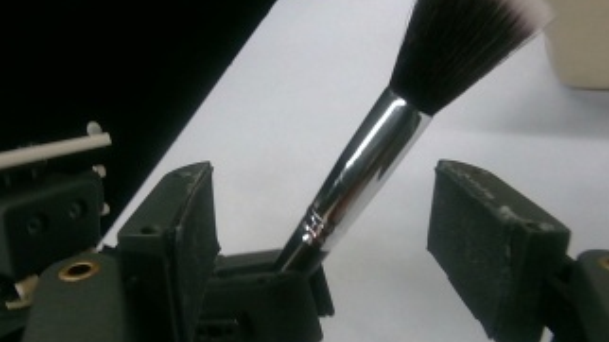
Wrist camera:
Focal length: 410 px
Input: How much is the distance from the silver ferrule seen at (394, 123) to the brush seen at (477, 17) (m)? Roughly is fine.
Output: It comes to 0.03 m.
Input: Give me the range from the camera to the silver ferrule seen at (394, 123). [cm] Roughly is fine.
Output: Approximately 10 cm.
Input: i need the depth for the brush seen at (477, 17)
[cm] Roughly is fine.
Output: Estimated at 8 cm.
